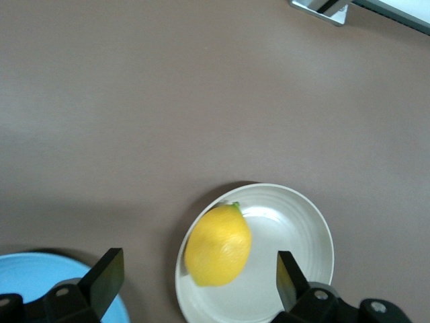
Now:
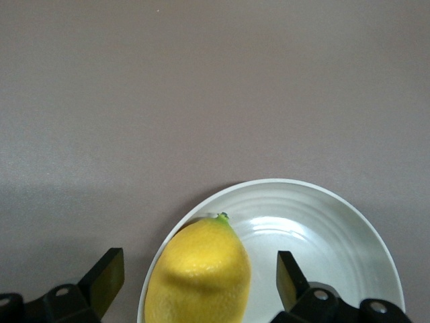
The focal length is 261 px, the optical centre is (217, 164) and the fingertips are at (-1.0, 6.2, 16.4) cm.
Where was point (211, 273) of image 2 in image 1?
[232, 238]
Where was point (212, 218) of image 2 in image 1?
[229, 204]
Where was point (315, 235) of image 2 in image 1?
[288, 221]
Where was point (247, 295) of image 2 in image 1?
[248, 253]
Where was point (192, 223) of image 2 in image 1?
[217, 206]
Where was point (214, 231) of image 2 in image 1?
[233, 214]
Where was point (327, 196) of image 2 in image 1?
[301, 198]
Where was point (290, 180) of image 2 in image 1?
[280, 186]
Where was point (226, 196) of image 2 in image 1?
[238, 191]
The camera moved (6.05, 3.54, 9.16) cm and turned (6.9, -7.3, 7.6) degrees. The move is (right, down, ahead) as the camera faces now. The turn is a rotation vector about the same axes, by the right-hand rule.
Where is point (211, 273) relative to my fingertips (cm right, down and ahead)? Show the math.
Same point in image 1: (232, 238)
Lens distortion: small
Corrected for the turn = (232, 238) rotated by (-6.9, 7.3, -7.6) degrees = (280, 270)
Disparity in x = 280 - 211 = 69 px
Pixels from centre = 280 - 217 = 63 px
Depth = (focal length · move right - pixels from centre · move ahead) / disparity = (261 · 6.05 - 63 · 9.16) / 69 = (1579.05 - 577.08) / 69 = 1001.97 / 69 = 14.5 cm
Right of the camera = (x - centre x) · depth / focal length = (211 - 217) · 14.5 / 261 = -0.3 cm
Down from the camera = (y - centre y) · depth / focal length = (273 - 164) · 14.5 / 261 = 6.1 cm
Offset = (right, down, depth) - fingertips = (-0.3, 6.1, 14.5) - (-1.0, 6.2, 16.4) = (0.7, -0.1, -1.9) cm
If I closed now, would that point be between the fingertips? yes
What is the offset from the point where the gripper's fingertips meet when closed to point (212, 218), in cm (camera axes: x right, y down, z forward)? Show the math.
Same point in image 1: (229, 204)
Lens distortion: small
Corrected for the turn = (229, 204) rotated by (-6.9, 7.3, -7.6) degrees = (271, 233)
Disparity in x = 271 - 212 = 59 px
Pixels from centre = 271 - 217 = 54 px
Depth = (focal length · move right - pixels from centre · move ahead) / disparity = (261 · 6.05 - 54 · 9.16) / 59 = (1579.05 - 494.64) / 59 = 1084.41 / 59 = 18.4 cm
Right of the camera = (x - centre x) · depth / focal length = (212 - 217) · 18.4 / 261 = -0.4 cm
Down from the camera = (y - centre y) · depth / focal length = (218 - 164) · 18.4 / 261 = 3.8 cm
Offset = (right, down, depth) - fingertips = (-0.4, 3.8, 18.4) - (-1.0, 6.2, 16.4) = (0.6, -2.4, 2.0) cm
If I closed now, would that point be between the fingertips? no
